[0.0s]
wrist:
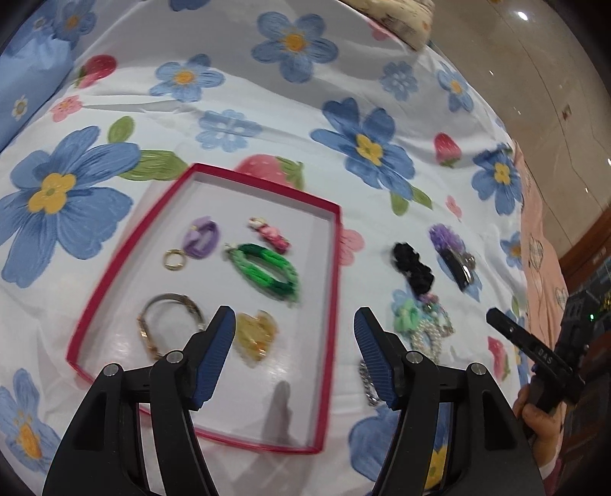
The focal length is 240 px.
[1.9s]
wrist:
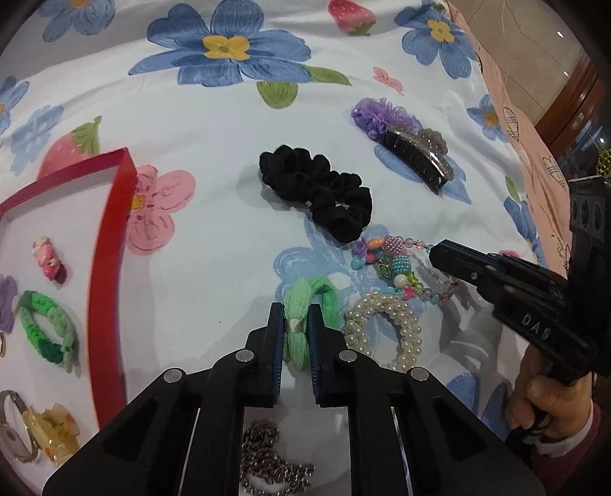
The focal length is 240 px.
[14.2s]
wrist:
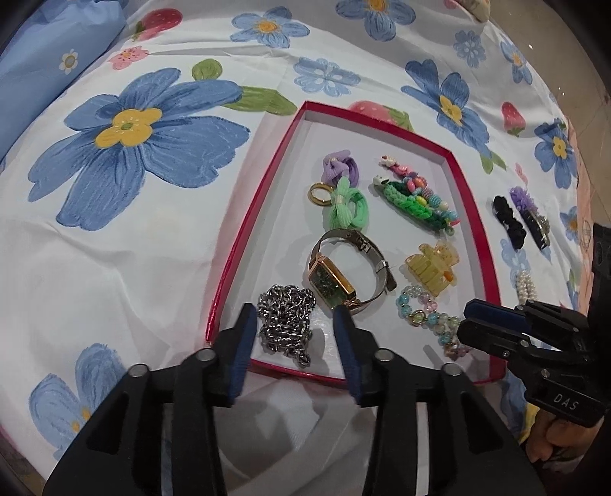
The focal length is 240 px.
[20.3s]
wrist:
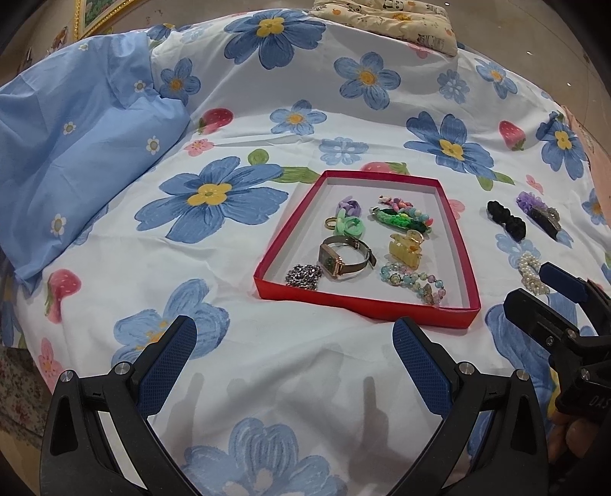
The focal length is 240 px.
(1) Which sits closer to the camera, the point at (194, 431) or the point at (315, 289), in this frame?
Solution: the point at (194, 431)
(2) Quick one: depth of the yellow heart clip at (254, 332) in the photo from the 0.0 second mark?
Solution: 0.182 m
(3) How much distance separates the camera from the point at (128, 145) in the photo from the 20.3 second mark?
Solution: 0.429 m
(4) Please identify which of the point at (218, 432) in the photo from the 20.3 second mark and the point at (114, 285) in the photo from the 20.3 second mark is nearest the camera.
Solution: the point at (218, 432) in the photo from the 20.3 second mark
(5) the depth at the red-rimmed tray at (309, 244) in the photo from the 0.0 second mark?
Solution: 0.292 m
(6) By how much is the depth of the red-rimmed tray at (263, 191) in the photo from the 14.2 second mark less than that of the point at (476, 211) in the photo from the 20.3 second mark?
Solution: 0.145 m
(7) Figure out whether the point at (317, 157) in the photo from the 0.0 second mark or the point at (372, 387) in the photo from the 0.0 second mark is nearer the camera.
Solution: the point at (372, 387) in the photo from the 0.0 second mark
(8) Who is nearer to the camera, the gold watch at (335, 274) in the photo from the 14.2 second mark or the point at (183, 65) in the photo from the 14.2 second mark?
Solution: the gold watch at (335, 274) in the photo from the 14.2 second mark
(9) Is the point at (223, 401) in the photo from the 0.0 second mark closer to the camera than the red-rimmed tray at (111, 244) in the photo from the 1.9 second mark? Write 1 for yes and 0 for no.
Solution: 0
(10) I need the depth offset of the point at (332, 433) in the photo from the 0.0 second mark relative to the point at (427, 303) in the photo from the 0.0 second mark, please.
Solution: -0.139 m
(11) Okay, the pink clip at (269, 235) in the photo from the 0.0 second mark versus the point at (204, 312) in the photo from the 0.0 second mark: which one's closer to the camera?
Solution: the point at (204, 312) in the photo from the 0.0 second mark
